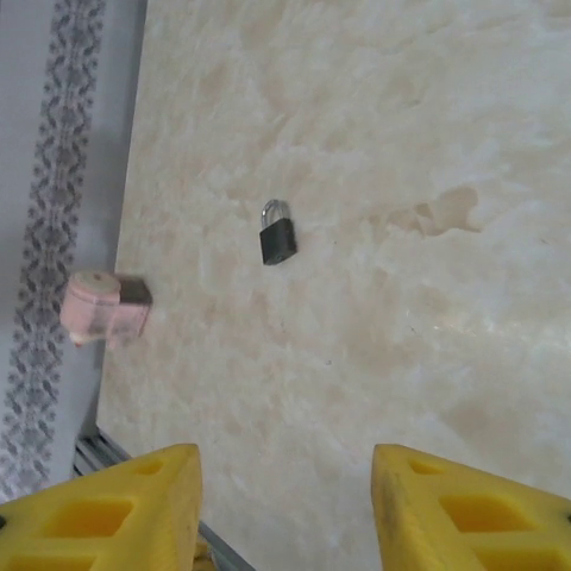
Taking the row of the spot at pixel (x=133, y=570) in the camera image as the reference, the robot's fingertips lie above it.
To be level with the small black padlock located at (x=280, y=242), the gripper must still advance 27.6 centimetres.
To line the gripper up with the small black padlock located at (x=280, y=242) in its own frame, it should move 0.2 centimetres left and 5.2 centimetres down.
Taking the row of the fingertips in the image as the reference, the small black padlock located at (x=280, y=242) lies above it.
